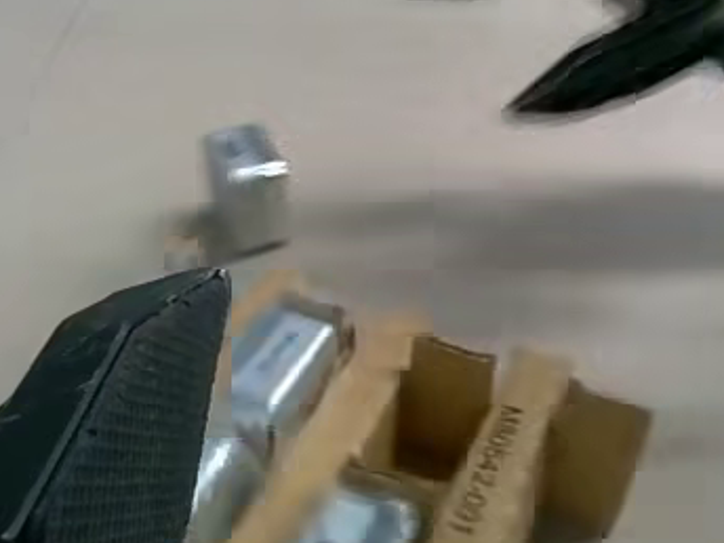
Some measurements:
Estimate the camera's range to point <236, 455>. Roughly is fine.
Around 21 centimeters

Please estimate how far point <577, 70> lies from point <236, 455>. Roughly is fine.
Around 16 centimeters

which one closer to camera, point <270, 325> or point <224, 520>?
Point <224, 520>

between point <57, 53> and point <577, 70> which is further from camera
Point <57, 53>

Which one is closer to the lens, point <381, 377> or point <518, 493>, in this image?
Point <518, 493>

Let me check the distance from point <270, 325> to point <57, 53>. Roughly is fine.
Around 33 centimeters

